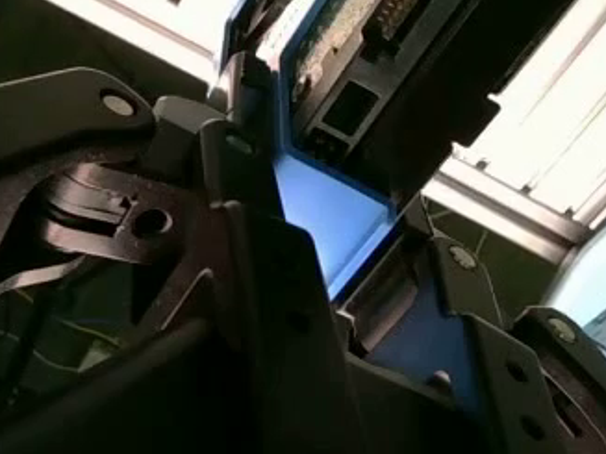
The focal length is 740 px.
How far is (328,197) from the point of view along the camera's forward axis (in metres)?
0.135

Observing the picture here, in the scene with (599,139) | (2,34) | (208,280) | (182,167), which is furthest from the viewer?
(2,34)

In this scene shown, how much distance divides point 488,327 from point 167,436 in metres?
0.054

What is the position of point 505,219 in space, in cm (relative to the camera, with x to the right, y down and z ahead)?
(14.6, -0.6, 54.4)

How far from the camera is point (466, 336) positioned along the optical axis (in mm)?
106

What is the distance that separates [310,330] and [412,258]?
5.4cm

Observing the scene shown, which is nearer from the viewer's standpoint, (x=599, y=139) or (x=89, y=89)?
(x=89, y=89)

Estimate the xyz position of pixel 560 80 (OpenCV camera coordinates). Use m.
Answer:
(0.168, -0.096, 0.485)

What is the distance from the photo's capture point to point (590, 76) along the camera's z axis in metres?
0.485

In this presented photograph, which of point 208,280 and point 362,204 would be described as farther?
point 362,204

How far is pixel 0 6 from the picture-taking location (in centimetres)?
127.0

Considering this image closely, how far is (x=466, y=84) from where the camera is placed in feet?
0.422

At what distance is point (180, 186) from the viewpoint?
0.370ft

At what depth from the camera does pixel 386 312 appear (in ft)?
0.431

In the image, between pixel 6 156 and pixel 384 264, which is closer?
pixel 6 156

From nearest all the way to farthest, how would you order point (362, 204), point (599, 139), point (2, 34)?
point (362, 204), point (599, 139), point (2, 34)

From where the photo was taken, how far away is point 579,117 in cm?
50.1

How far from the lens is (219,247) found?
94mm

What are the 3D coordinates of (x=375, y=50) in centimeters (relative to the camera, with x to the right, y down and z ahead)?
(1.3, -3.1, 12.8)

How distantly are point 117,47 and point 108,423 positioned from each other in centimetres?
133.3

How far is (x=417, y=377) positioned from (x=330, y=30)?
72 millimetres

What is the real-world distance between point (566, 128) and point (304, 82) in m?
0.401
